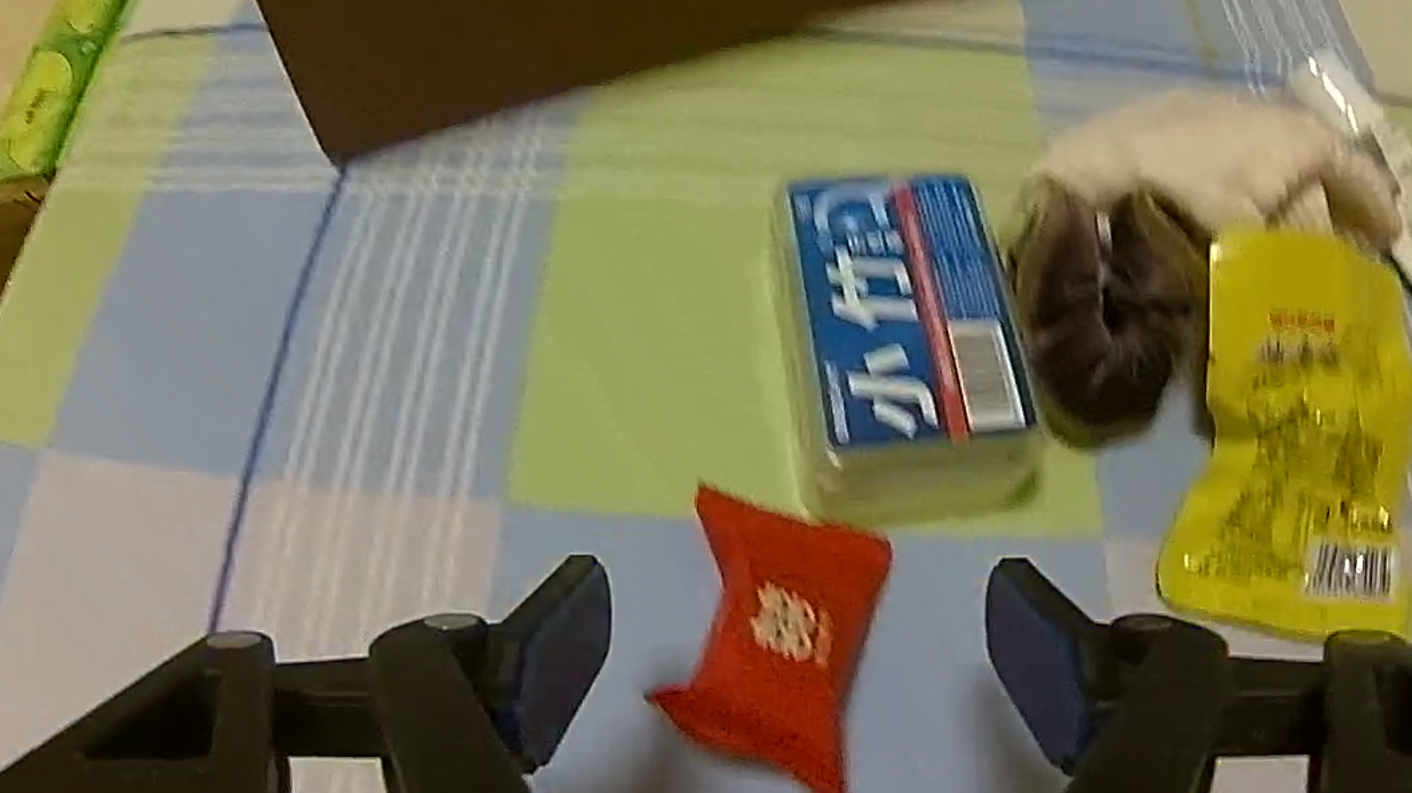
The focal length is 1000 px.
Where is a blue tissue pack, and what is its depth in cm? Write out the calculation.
Pixel: (914, 323)
Endpoints: (884, 176), (929, 514)
Size in pixels = sqrt((929 - 884)^2 + (514 - 176)^2) = 341 px
Physical size ≈ 8.5 cm
Depth = focal length * physical size / size in pixels = 1000 * 8.5 / 341 = 24.9 cm
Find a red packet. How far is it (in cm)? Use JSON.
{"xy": [780, 657], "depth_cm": 19.2}
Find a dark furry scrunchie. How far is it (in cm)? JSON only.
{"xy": [1094, 317], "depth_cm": 23.3}
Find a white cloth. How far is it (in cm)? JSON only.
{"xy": [1201, 156], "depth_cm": 24.4}
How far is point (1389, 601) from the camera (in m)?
0.224
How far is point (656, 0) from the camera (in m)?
0.288
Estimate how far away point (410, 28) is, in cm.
25.5
